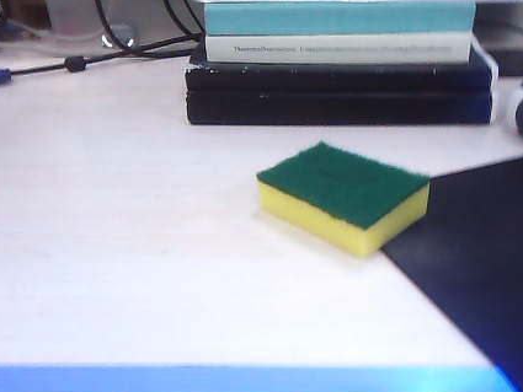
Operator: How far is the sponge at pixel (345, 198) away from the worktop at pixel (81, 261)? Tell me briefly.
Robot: Around 17.6 centimeters, point to point.
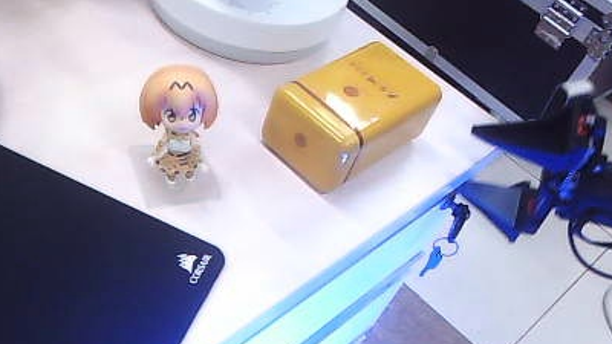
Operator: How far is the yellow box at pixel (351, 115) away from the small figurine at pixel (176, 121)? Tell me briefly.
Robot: Around 14.8 centimeters, point to point.
